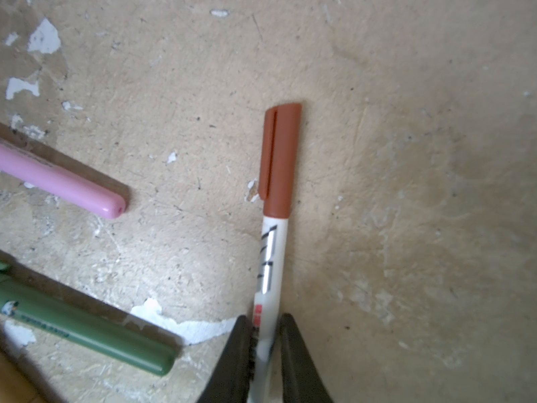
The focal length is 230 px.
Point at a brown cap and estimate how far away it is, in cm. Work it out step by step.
Pixel: (280, 158)
Opposite edges: (261, 158), (296, 161)
Span in pixels = √((296 − 261)² + (161 − 158)²) = 35 px
Actual span ≈ 1.4 cm
Depth = focal length × actual span ÷ span in pixels = 230 × 1.4 ÷ 35 = 9.2 cm
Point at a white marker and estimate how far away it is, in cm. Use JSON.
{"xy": [268, 273], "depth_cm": 8.8}
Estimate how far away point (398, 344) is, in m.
0.096
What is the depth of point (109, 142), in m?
0.099
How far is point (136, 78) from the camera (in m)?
0.097
